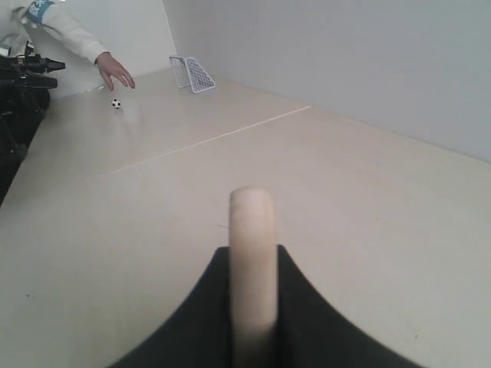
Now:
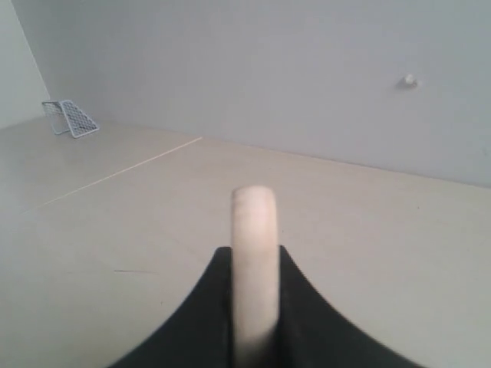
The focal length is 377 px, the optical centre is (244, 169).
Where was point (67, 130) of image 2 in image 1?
[188, 85]
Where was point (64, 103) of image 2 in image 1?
[188, 60]
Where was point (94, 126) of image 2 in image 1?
[212, 84]
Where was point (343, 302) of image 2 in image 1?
[426, 298]
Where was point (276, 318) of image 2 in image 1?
moved
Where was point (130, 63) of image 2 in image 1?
[251, 25]
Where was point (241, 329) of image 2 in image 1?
moved
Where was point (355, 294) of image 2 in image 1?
[441, 293]
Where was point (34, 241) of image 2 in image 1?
[156, 186]
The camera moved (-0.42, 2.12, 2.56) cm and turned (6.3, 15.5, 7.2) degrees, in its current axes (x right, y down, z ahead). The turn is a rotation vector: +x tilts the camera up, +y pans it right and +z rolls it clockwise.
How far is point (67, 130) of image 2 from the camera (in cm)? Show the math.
In image 1: (188, 85)
Lens distortion: small
Corrected for the turn = (188, 85) rotated by (-6.3, -15.5, -7.2) degrees = (70, 137)
Shift in y = 137 − 130 = 7 px, too small to triangulate
Depth ≈ 132.7 cm
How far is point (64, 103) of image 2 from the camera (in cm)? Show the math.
In image 1: (188, 60)
Lens distortion: small
Corrected for the turn = (188, 60) rotated by (-6.3, -15.5, -7.2) degrees = (68, 111)
Shift in y = 111 − 103 = 8 px, too small to triangulate
Depth ≈ 124.9 cm
